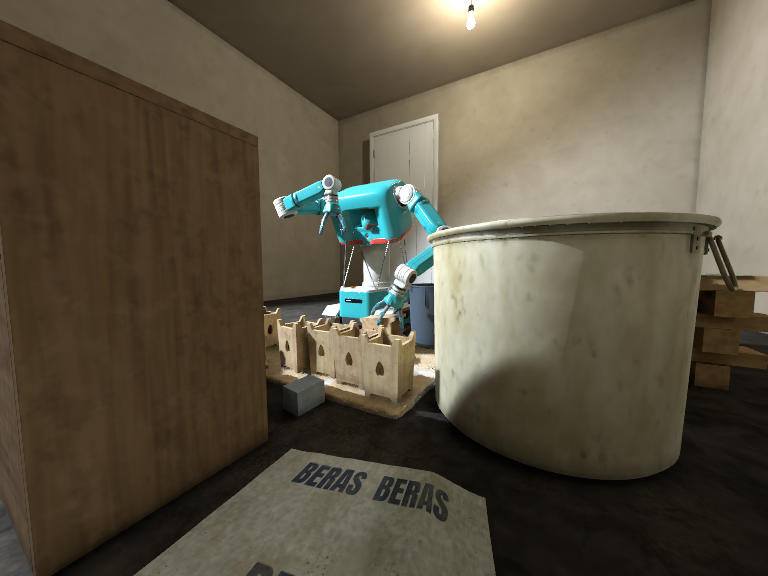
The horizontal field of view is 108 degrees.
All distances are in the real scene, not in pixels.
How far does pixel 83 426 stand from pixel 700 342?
1.366 meters

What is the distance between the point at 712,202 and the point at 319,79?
3628 millimetres

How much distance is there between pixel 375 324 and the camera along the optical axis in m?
1.124

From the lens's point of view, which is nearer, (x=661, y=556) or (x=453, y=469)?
(x=661, y=556)

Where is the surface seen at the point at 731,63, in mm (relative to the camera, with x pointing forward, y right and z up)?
(1834, 2299, 1485)

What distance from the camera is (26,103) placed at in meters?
0.291

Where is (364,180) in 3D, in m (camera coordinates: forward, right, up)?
(3.730, -0.262, 1.446)

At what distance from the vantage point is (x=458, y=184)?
10.217 feet

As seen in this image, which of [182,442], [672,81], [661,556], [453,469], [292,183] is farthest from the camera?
[292,183]

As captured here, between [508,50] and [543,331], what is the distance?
10.847 feet

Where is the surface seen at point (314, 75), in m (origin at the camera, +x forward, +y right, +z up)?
(2.960, -0.742, 2.269)

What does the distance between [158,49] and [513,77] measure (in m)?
3.090

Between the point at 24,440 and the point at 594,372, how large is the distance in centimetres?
73.0

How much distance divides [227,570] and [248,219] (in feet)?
1.634

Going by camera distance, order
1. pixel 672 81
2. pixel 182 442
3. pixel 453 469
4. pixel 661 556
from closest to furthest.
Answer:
1. pixel 661 556
2. pixel 182 442
3. pixel 453 469
4. pixel 672 81

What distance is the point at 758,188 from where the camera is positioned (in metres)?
1.555

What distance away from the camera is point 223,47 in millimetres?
2501

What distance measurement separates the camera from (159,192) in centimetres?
39.4

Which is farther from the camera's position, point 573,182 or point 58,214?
point 573,182

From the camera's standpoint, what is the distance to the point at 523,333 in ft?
1.540

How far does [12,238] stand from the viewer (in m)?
0.287

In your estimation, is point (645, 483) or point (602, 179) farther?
point (602, 179)

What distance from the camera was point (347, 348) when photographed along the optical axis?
0.784 metres
